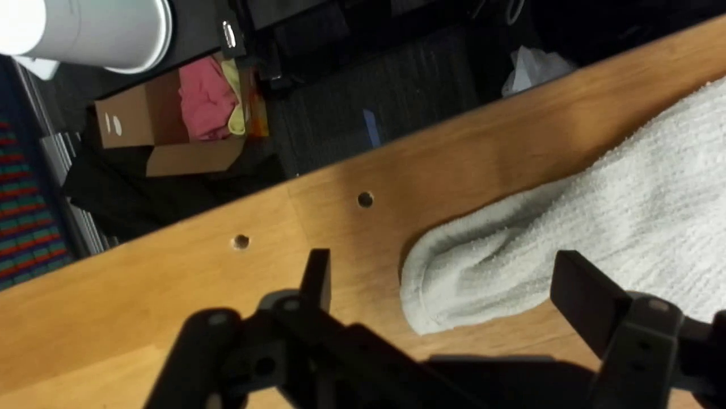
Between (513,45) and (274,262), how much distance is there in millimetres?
1007

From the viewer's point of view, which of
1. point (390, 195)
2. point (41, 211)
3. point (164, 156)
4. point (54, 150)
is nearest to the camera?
point (390, 195)

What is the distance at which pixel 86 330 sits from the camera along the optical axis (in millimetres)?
277

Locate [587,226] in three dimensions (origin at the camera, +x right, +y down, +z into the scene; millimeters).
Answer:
(114, 10, 214)

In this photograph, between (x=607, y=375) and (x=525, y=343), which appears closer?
(x=607, y=375)

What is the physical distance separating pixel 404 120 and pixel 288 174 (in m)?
0.354

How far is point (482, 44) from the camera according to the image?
3.476 ft

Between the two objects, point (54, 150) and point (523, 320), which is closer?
point (523, 320)

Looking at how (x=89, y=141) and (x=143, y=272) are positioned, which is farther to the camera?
(x=89, y=141)

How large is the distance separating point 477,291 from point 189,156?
0.849m

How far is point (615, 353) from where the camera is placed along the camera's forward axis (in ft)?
0.293

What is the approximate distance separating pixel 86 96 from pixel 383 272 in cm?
34.9

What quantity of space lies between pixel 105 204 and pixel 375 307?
1.054 meters

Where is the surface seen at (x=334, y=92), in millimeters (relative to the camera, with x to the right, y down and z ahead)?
(-81, -308, 1118)

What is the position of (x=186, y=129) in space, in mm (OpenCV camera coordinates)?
(-465, -201, 1086)

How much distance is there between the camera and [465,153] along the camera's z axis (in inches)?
9.18

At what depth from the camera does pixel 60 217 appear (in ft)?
3.545

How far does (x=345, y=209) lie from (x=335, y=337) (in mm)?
154

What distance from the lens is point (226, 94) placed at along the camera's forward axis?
3.380 feet

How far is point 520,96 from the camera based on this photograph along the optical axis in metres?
0.225

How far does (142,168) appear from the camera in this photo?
103.5 cm

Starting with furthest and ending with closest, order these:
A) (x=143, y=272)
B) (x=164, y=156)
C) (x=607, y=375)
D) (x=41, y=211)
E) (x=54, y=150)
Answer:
(x=54, y=150)
(x=41, y=211)
(x=164, y=156)
(x=143, y=272)
(x=607, y=375)

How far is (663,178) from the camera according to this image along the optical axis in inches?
8.23
